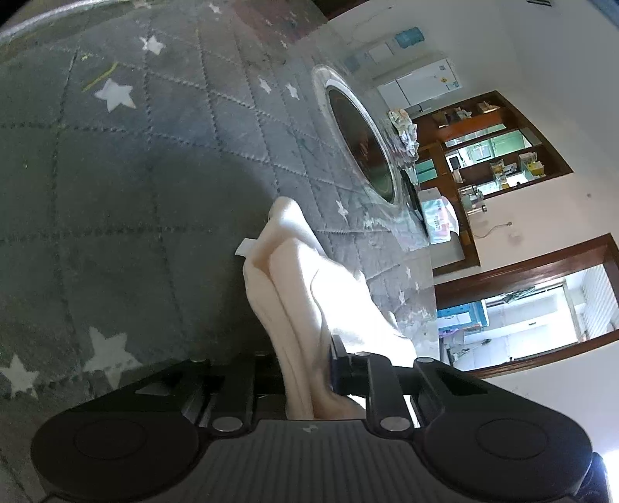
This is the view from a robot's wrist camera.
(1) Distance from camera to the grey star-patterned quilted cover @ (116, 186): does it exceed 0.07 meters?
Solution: Yes
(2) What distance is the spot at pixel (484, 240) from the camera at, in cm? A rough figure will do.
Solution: 218 centimeters
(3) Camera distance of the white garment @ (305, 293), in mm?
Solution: 132 millimeters
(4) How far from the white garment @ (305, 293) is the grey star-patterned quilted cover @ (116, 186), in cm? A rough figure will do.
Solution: 10 centimeters
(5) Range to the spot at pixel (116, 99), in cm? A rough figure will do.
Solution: 11 centimeters
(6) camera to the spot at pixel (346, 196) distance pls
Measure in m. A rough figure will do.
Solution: 0.32 meters
